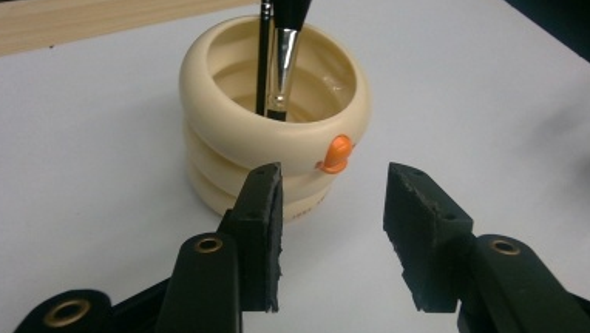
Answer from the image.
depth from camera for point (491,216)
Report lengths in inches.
around 11 inches
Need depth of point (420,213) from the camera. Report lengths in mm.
around 80 millimeters
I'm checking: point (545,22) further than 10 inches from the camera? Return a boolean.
true
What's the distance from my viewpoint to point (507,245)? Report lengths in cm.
around 7 centimeters
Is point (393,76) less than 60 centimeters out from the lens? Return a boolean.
true
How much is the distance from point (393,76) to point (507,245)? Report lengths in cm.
around 31 centimeters
